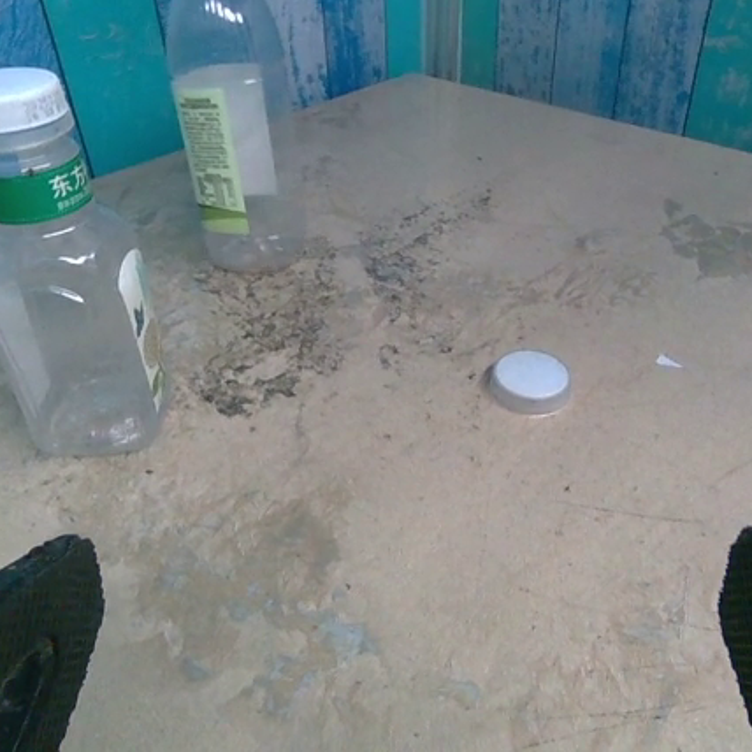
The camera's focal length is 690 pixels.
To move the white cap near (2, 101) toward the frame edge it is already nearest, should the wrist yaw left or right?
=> right
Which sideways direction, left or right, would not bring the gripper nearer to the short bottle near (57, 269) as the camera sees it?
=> right
